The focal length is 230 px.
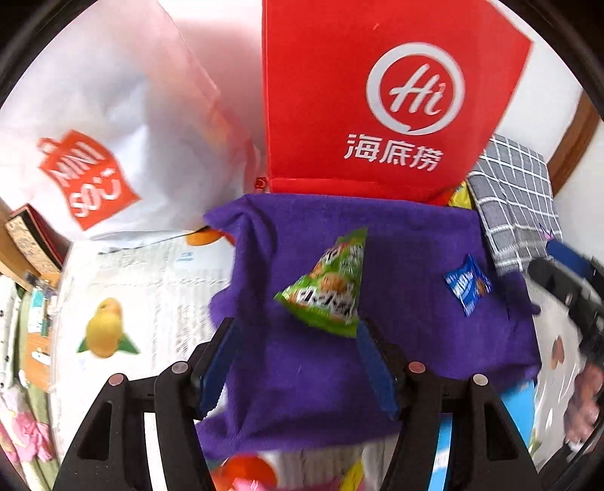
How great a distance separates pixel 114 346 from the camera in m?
0.16

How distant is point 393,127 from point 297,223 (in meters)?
0.12

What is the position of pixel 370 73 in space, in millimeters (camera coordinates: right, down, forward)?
(49, -127, 112)

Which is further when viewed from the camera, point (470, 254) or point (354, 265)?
point (470, 254)

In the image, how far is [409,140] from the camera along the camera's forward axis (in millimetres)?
162

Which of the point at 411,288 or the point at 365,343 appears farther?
the point at 411,288

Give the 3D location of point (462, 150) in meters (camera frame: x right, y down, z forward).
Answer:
(0.161, -0.109, 0.166)

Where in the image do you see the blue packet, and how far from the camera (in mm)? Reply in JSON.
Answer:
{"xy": [468, 285], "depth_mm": 197}

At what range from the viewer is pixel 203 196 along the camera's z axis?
18.6 cm

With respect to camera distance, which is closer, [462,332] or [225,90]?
[462,332]

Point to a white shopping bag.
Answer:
[113, 132]

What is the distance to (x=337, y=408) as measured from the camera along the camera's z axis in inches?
6.04

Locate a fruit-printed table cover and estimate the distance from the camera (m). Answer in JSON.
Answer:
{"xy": [151, 287], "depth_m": 0.194}

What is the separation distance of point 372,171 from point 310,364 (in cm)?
17.8

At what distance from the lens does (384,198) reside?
0.23m

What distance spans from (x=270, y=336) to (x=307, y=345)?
0.03 metres

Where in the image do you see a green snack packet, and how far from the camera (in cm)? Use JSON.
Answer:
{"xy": [325, 287], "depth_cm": 16.2}

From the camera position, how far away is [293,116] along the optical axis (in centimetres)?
14.6

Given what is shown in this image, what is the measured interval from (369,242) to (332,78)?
0.16 m

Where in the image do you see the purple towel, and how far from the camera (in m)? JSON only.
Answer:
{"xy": [302, 378], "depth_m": 0.165}

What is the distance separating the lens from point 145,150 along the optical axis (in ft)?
0.38

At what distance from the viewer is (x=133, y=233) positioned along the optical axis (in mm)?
193
